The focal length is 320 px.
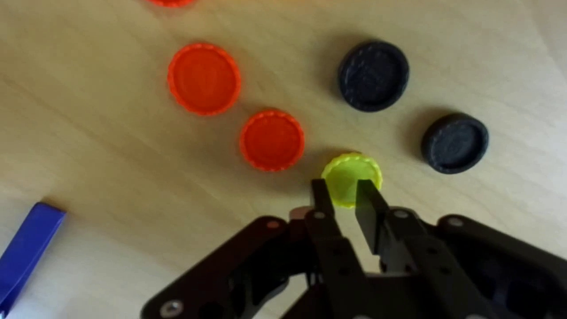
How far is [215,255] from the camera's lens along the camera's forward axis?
103 mm

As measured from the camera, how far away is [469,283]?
0.271ft

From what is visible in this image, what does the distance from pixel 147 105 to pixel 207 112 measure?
30mm

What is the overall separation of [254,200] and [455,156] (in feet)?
0.356

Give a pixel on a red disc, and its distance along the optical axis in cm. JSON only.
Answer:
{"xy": [271, 140], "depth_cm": 16.0}

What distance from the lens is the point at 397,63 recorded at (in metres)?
0.143

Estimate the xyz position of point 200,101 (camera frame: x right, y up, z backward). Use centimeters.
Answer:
(-3.9, 2.8, -15.0)

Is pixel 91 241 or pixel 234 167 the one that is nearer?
pixel 234 167

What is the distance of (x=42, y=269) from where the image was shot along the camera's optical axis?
0.201 meters

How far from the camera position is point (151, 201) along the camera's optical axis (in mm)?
180

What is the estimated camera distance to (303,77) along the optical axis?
151mm

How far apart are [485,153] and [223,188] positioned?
0.462 feet

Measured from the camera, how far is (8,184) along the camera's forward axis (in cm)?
17.3

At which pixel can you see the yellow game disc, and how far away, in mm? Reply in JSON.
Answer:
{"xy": [348, 174], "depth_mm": 170}

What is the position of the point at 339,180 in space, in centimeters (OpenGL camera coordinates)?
(2.8, -1.0, -17.1)

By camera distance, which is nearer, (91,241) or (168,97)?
(168,97)

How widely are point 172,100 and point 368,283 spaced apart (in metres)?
0.119

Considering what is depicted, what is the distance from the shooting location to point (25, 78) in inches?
5.80

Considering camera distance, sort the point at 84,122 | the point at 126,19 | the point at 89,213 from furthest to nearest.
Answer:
the point at 89,213 → the point at 84,122 → the point at 126,19
